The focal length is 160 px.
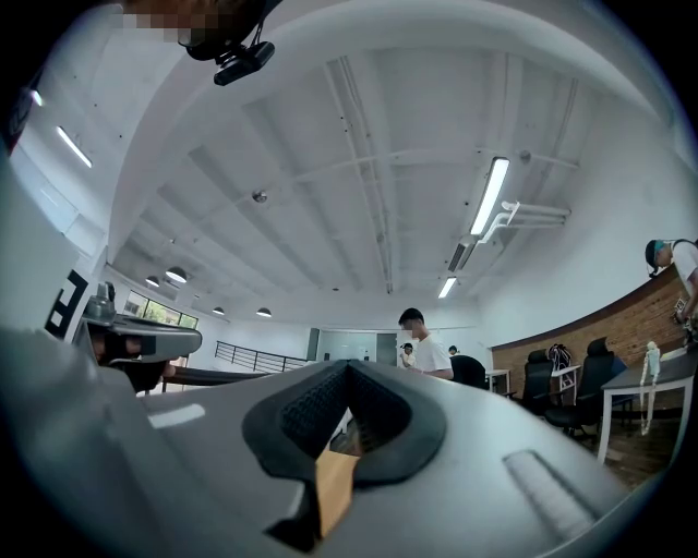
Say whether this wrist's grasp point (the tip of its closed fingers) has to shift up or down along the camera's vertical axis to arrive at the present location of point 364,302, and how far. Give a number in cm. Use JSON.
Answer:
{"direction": "down", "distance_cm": 71.2}

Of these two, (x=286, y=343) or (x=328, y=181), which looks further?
(x=286, y=343)

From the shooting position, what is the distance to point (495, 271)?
3027 mm

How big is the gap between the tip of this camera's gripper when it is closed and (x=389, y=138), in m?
2.205

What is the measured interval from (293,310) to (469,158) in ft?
20.079

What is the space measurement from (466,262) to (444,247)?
65.0 cm

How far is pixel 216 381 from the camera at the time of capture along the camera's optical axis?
24.56 inches

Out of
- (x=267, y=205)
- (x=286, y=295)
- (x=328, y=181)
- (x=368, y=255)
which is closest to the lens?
(x=328, y=181)

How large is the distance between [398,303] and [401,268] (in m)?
1.444

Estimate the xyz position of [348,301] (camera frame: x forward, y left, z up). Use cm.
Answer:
(540.7, 8.7, -75.1)

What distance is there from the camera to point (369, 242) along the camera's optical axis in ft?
10.808

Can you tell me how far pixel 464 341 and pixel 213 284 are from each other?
887.2 centimetres

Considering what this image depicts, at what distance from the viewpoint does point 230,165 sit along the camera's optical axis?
1.818 meters

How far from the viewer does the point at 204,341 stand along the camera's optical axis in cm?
513.3

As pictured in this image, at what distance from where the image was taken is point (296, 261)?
4.092m

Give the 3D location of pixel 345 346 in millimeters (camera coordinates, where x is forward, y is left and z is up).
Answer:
(5955, 223, -2559)

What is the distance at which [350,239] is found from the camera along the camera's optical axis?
325.3 centimetres

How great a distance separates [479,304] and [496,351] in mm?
1432

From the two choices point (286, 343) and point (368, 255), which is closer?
point (368, 255)

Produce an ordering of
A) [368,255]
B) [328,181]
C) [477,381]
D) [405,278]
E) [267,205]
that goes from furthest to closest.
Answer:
[405,278] → [368,255] → [267,205] → [328,181] → [477,381]

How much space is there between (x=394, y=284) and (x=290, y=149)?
12.497 ft

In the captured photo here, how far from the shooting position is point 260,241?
11.236 feet

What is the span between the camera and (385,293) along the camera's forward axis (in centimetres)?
515.7

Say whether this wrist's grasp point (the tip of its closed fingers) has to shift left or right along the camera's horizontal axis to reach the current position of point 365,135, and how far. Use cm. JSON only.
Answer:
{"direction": "right", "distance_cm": 16.4}

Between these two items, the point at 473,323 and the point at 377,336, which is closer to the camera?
the point at 473,323

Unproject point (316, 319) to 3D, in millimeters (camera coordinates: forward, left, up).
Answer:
(5413, 1166, -1399)

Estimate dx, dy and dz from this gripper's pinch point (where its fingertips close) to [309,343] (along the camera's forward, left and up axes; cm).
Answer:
(528.7, 145.4, -221.8)
